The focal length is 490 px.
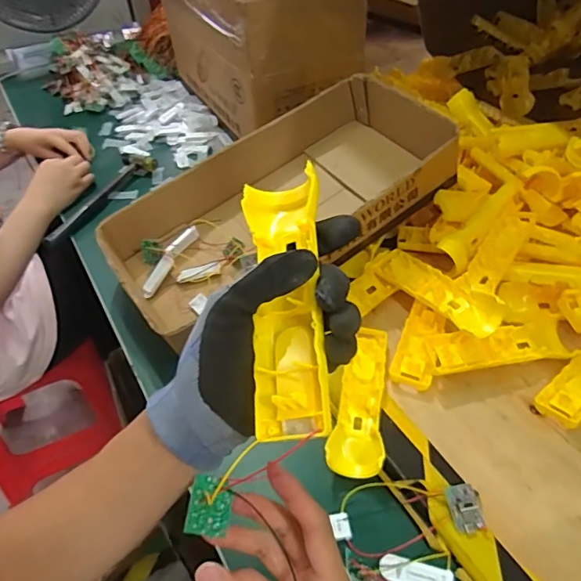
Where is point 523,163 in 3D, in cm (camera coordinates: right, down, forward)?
(30.7, -16.8, 65.0)

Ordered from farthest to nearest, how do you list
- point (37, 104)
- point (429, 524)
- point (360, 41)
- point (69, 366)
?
point (37, 104) > point (69, 366) > point (360, 41) > point (429, 524)

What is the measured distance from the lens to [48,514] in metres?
0.343

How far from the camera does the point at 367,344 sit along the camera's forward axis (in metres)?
0.536

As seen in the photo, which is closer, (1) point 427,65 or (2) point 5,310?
(2) point 5,310

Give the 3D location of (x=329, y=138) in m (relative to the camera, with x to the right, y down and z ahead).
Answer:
(0.057, -0.222, 0.722)

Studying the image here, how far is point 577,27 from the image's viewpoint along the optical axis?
973 millimetres

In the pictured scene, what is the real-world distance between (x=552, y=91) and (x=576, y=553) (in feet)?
2.515

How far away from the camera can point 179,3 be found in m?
0.833

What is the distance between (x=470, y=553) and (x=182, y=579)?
0.863m

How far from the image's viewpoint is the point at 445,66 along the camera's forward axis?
0.918 metres

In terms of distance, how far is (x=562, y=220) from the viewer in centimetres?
62.8

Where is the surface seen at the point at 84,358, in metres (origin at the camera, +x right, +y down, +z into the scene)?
(-0.392, 0.129, 0.938)

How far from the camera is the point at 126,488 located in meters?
0.319

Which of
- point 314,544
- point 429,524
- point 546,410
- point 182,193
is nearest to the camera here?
point 314,544

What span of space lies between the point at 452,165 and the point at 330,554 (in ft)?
1.537

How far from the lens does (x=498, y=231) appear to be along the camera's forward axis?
60.4 centimetres

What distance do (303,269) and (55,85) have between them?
3.485ft

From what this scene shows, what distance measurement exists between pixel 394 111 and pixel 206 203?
28.9 cm

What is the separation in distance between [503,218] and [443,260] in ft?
0.285

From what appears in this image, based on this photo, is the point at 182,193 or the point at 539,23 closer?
the point at 182,193

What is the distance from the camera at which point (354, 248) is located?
0.587 m

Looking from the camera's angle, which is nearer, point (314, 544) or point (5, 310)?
point (314, 544)
